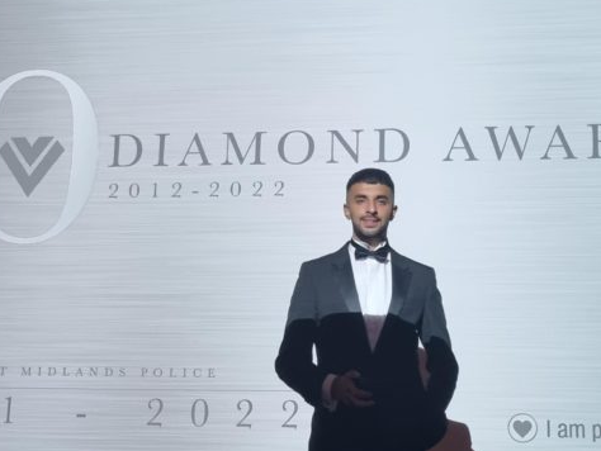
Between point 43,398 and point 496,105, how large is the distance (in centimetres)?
167

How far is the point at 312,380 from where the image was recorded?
208cm

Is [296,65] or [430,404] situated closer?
[430,404]

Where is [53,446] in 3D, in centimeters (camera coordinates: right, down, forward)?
(-75, 68, 281)

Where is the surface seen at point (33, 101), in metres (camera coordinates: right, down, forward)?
(-0.88, -0.40, 3.08)

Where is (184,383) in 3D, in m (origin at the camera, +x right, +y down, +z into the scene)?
(-0.35, 0.48, 2.79)

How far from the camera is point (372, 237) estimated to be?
2.20 metres

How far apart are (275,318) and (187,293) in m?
0.29

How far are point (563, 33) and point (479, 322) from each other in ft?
3.14

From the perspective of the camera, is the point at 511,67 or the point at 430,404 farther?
the point at 511,67

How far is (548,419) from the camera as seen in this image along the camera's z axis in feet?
8.60

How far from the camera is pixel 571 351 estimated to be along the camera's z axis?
2.66 metres

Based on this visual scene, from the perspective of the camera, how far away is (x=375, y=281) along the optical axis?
2222mm

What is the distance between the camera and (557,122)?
2.84 m

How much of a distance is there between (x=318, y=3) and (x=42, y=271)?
4.09 ft

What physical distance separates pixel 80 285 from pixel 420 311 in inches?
48.5

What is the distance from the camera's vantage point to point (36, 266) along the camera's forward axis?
2960 mm

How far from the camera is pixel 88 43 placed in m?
3.12

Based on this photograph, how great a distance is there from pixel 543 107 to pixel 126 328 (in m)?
1.47

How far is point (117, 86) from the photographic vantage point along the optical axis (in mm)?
3059
